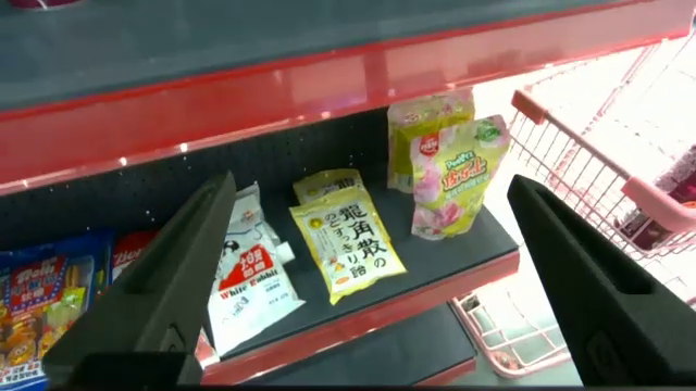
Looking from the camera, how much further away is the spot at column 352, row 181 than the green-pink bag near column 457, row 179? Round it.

14 centimetres.

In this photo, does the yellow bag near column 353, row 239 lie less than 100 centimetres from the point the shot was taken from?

Yes.

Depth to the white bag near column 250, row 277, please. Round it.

53 centimetres.

